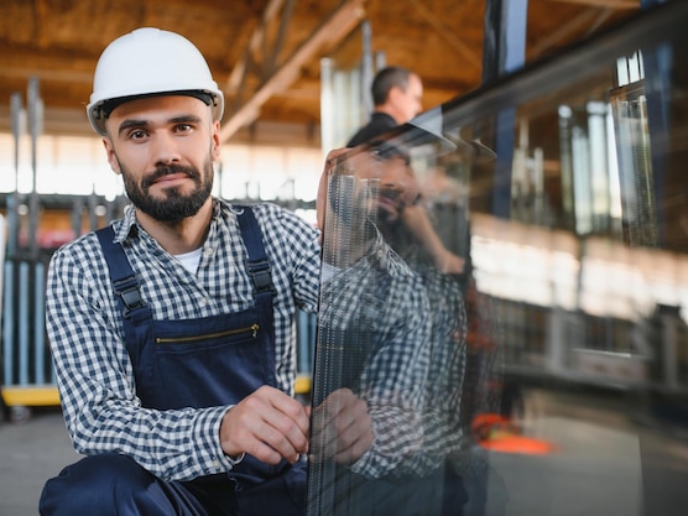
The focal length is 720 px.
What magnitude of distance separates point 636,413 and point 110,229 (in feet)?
3.36

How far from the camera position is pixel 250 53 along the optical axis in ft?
25.4

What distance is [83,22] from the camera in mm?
8068

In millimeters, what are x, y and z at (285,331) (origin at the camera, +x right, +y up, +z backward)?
(-118, -147, -1448)

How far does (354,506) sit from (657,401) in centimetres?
56

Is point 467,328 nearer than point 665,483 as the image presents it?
No

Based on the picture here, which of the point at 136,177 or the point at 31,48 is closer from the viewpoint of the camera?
the point at 136,177

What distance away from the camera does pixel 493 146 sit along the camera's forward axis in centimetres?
82

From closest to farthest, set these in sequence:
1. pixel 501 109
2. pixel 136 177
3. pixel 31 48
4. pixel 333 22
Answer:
pixel 501 109, pixel 136 177, pixel 333 22, pixel 31 48

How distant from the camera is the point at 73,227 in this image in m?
4.03

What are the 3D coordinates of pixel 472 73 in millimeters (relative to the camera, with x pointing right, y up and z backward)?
(1861, 2679, -10460)

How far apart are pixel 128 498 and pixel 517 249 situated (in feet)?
2.34

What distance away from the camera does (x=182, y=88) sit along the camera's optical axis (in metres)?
1.35

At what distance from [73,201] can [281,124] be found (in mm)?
8770

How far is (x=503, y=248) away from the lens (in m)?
0.86

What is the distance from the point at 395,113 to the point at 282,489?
2313 mm

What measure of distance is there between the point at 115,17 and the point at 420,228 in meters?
7.83

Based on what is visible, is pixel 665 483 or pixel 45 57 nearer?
pixel 665 483

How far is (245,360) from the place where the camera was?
1.35m

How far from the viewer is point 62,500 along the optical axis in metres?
1.13

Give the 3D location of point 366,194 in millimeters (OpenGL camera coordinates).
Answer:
(33, 91, -1034)

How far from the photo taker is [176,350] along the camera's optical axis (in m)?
1.28

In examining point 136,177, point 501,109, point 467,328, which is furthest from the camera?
point 136,177
